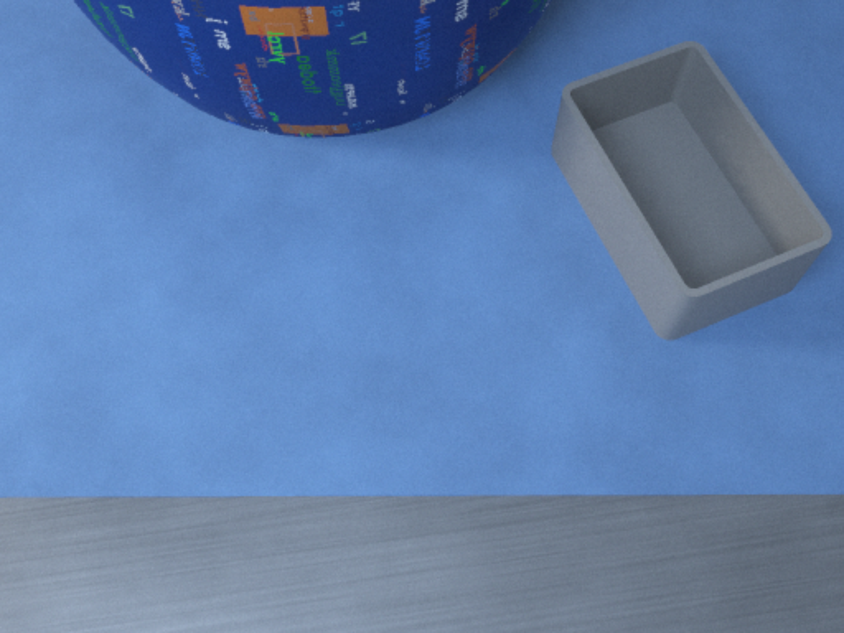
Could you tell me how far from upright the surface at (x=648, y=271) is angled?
0 degrees
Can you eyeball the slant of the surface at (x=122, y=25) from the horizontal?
83 degrees
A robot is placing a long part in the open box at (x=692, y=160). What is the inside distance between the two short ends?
9.0cm
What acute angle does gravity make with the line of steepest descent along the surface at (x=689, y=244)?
90 degrees
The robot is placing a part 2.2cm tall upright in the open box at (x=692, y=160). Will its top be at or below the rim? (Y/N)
Y
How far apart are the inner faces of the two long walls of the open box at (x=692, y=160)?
5.4cm
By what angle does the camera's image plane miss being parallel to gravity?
65 degrees
